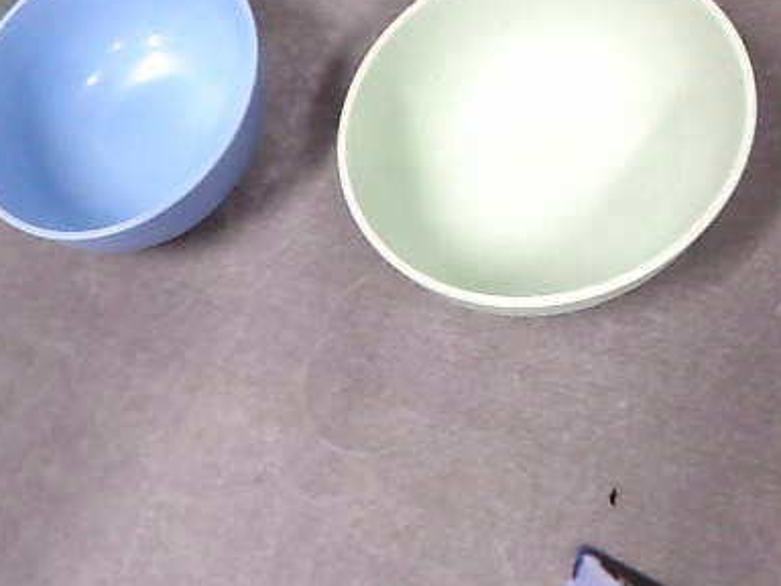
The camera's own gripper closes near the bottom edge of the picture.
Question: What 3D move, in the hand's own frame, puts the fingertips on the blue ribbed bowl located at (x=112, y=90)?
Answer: Left 2.8 inches, then up 1.9 inches, then forward 13.5 inches

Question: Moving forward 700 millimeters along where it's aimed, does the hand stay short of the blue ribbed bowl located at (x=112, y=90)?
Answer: No

